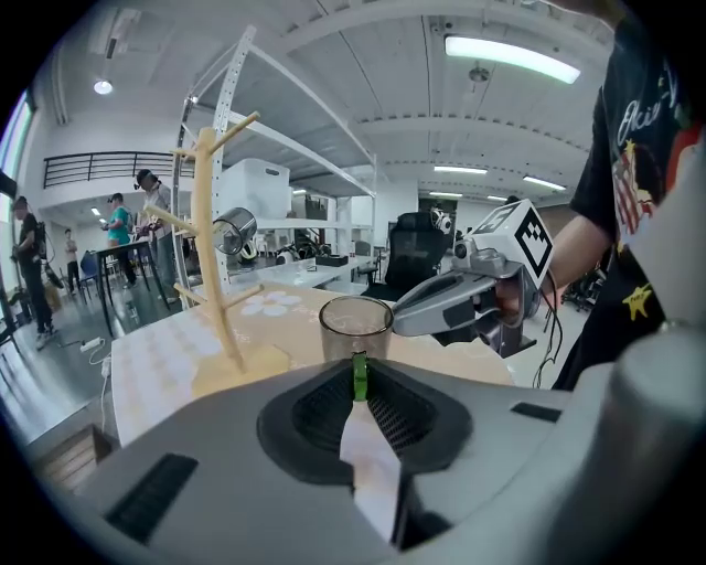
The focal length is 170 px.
### Please tell me the depth of the spot at pixel (244, 188) as seen from the camera.
The spot at pixel (244, 188) sits about 21.3 inches away.

### What's the depth to the spot at pixel (494, 361)?
Depth: 9.1 inches.

### What's the depth to the spot at pixel (441, 329)?
The depth is 5.4 inches.

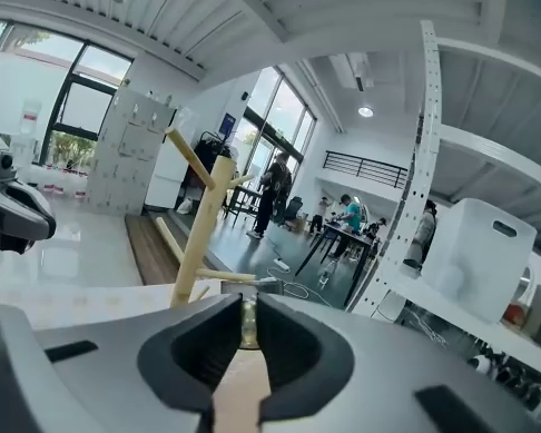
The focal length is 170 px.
### Please tell me the depth of the spot at pixel (294, 95) as seen from the camera.
The spot at pixel (294, 95) sits about 172.3 inches away.

### What's the depth to the spot at pixel (200, 136)?
Depth: 110.1 inches.

### What's the depth to the spot at pixel (157, 100)?
The depth is 74.4 inches.

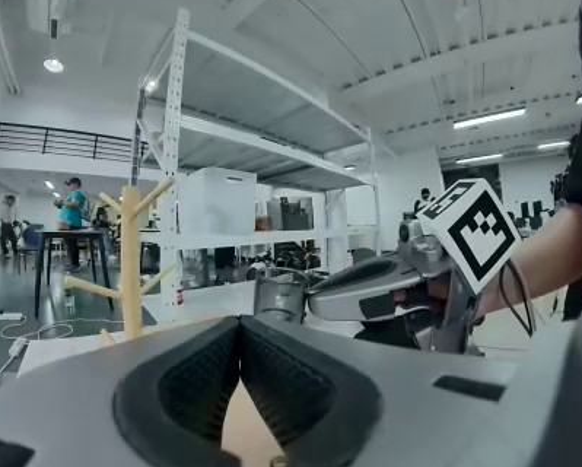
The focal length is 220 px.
### Please tell me the depth of the spot at pixel (94, 25) as seen from the camera.
The spot at pixel (94, 25) sits about 72.0 inches away.

### What's the depth to the spot at pixel (312, 105)?
Depth: 51.6 inches.

### What's the depth to the spot at pixel (145, 62)?
The depth is 121.0 inches.

